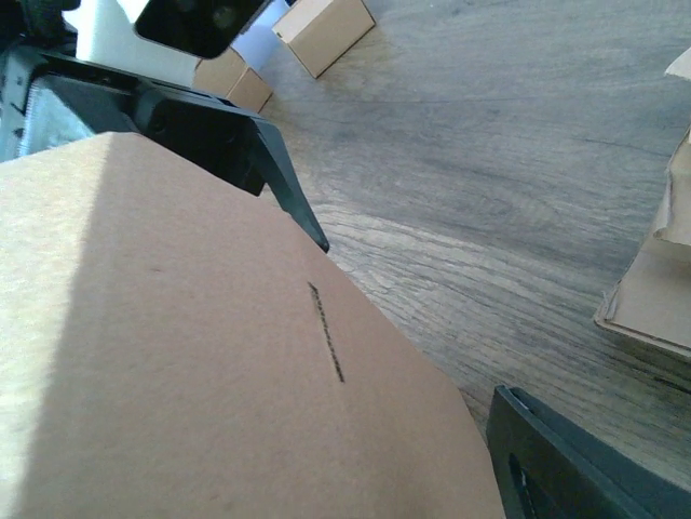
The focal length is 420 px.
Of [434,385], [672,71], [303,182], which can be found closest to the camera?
[434,385]

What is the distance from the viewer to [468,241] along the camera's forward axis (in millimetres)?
314

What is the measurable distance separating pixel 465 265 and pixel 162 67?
0.23 metres

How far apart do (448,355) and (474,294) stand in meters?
0.04

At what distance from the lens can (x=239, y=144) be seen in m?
0.21

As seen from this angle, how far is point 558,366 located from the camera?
237mm

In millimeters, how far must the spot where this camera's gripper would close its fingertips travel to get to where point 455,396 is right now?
153

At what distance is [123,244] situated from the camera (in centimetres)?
7.3

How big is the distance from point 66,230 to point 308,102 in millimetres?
545

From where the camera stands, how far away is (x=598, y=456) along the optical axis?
6.2cm

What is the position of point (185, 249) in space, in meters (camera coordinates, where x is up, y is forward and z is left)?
(0.002, 0.085, 0.032)

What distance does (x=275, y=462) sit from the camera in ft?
0.22

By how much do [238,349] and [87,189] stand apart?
42 mm

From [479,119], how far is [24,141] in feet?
1.10

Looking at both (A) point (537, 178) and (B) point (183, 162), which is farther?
(A) point (537, 178)

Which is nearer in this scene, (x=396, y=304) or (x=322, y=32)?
(x=396, y=304)

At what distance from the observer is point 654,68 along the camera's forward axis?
296 mm

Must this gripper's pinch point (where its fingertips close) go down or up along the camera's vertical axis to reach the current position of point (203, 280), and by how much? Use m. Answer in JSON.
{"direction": "up", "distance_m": 0.030}

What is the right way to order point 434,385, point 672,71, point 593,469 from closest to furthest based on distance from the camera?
1. point 593,469
2. point 434,385
3. point 672,71

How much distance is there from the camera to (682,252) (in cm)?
22.0

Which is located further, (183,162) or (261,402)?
(183,162)

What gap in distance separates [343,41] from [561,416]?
0.59 meters

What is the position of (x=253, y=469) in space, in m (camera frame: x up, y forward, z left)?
(-0.032, 0.063, 0.014)

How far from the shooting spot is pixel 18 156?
0.455 feet

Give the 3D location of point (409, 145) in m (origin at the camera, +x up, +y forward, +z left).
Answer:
(0.110, 0.407, -0.064)

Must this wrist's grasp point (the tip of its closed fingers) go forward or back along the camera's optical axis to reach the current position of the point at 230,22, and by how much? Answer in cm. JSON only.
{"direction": "forward", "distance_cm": 7.0}

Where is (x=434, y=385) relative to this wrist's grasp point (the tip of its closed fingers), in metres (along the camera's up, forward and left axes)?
(-0.023, 0.096, -0.040)
